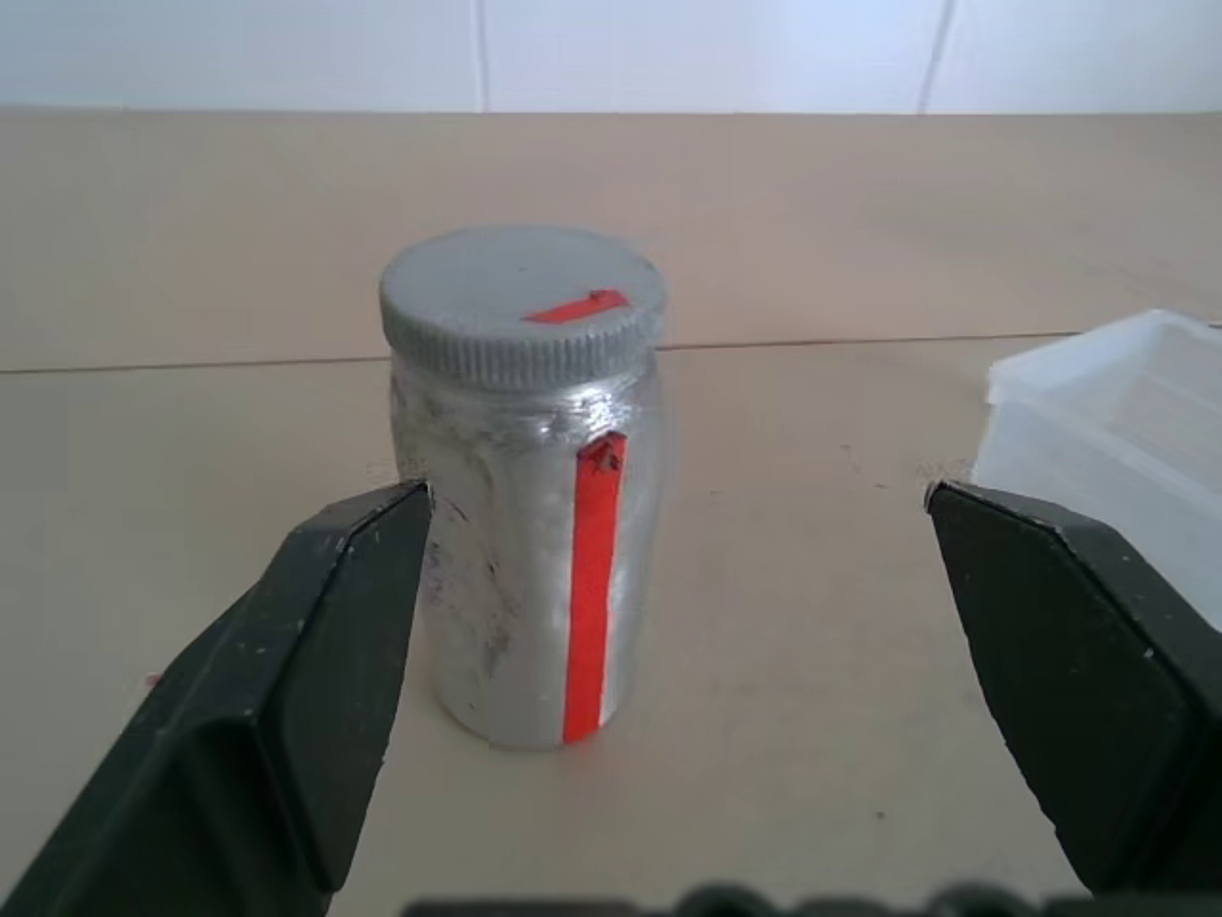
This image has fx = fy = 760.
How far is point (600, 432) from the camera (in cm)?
13.3
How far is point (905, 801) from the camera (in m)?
0.166
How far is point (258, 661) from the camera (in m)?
0.062
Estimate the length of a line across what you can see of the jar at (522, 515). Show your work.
Actual size: about 11.9 cm
Edge pixels: (522, 226), (522, 747)
Size in the image = 747 - 226 = 521 px
